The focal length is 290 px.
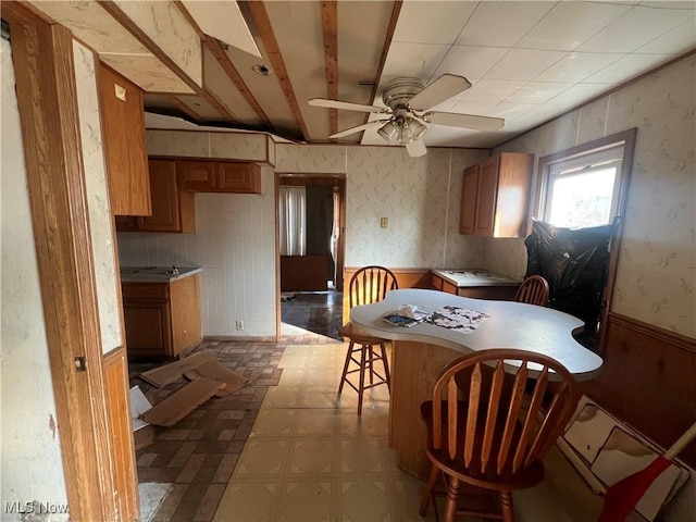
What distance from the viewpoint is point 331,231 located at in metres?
6.29

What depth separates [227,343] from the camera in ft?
11.4

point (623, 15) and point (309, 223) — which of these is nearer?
point (623, 15)

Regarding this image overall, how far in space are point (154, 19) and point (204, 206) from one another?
7.96ft

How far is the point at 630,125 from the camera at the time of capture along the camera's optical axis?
70.3 inches

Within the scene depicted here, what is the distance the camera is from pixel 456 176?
141 inches

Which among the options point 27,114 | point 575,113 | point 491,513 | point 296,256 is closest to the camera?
point 27,114

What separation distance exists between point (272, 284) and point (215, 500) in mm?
2201

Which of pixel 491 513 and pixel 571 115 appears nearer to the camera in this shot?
pixel 491 513

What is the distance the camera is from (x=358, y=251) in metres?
3.66

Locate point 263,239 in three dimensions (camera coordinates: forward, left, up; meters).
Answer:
(3.38, 0.98, 0.25)

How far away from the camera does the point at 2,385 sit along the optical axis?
106 centimetres

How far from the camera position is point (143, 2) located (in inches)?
40.1

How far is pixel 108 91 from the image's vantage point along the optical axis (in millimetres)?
1232

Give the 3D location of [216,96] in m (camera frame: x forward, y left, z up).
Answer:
(2.30, 1.04, 1.31)

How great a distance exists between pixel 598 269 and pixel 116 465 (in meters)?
2.87

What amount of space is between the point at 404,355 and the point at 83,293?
4.74 feet

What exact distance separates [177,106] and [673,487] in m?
4.09

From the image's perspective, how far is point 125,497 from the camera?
4.29 feet

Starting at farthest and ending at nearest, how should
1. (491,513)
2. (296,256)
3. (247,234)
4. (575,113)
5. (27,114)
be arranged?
(296,256) > (247,234) > (575,113) > (491,513) > (27,114)

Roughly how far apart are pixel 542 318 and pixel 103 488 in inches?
89.5

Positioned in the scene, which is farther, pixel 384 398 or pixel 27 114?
pixel 384 398

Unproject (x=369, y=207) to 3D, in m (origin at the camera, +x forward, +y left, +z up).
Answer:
(3.59, -0.26, 0.67)
